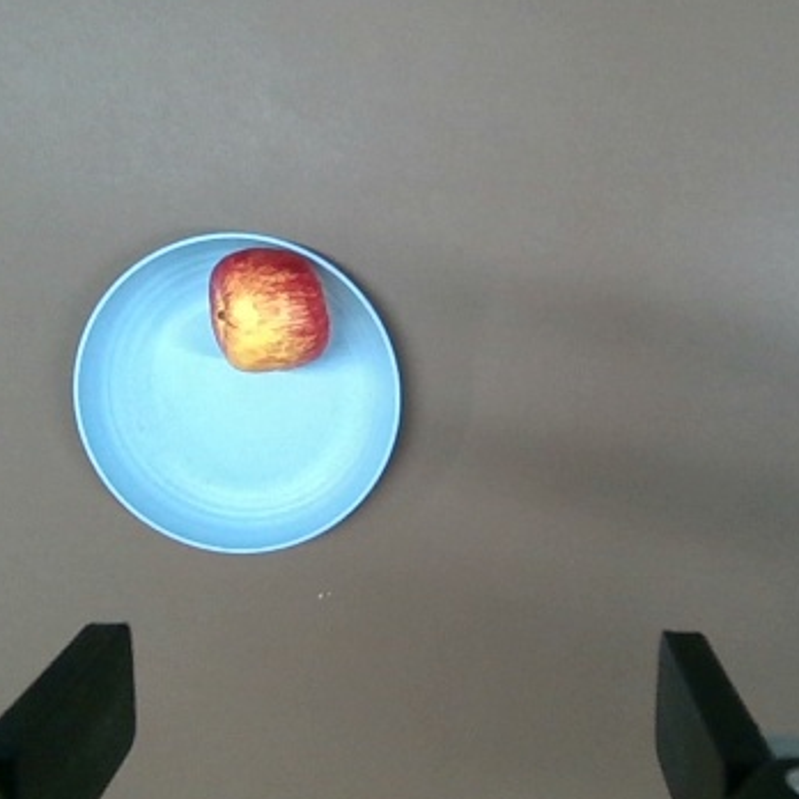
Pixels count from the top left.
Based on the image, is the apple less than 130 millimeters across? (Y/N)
Y

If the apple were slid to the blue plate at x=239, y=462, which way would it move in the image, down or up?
down

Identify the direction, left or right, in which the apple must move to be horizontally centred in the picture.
right

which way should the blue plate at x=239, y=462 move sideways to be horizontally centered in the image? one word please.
right

